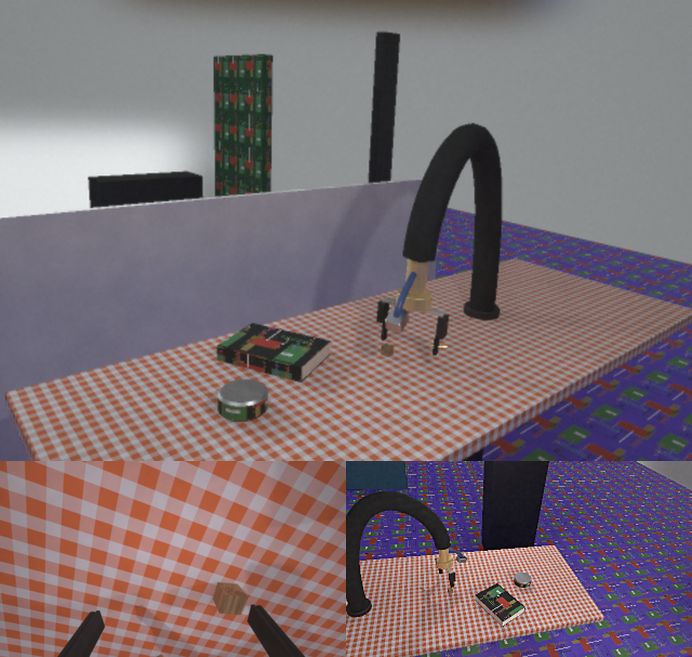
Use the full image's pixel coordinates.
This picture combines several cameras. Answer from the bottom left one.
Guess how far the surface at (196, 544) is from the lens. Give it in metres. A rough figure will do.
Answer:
roughly 0.11 metres
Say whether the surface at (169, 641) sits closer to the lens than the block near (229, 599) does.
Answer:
no
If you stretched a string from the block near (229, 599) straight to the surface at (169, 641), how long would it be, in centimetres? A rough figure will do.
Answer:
roughly 9 centimetres
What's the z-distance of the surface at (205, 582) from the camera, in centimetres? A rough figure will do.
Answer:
roughly 13 centimetres
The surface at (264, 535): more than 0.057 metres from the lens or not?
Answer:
yes
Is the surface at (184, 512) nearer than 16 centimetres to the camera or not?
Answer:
yes
